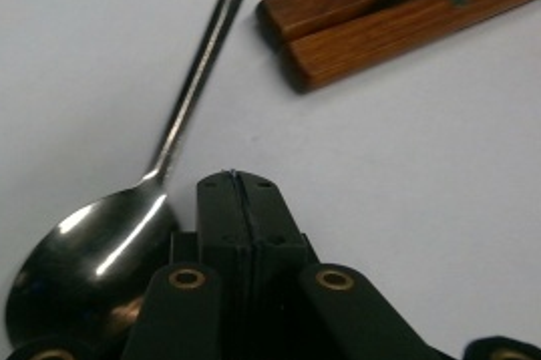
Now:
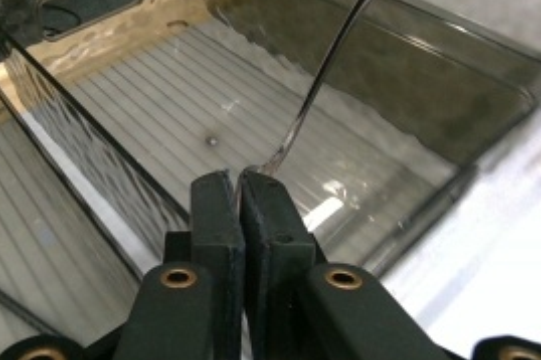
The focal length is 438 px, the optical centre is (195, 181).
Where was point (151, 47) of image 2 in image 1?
out of view
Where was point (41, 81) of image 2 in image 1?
out of view
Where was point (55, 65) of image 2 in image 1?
out of view
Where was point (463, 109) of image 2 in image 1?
out of view
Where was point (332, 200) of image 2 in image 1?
out of view
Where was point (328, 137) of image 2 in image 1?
out of view
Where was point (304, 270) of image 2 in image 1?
on the gripper
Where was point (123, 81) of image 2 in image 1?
out of view
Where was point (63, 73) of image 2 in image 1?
out of view
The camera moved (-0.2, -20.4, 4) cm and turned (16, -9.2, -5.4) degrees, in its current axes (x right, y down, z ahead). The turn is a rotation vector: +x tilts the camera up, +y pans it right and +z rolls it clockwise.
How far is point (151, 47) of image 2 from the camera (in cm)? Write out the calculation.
Same point in image 1: out of view, so can't triangulate
Estimated depth ≈ 34.5 cm
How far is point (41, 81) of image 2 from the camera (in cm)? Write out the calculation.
Same point in image 1: out of view, so can't triangulate
Estimated depth ≈ 22.3 cm
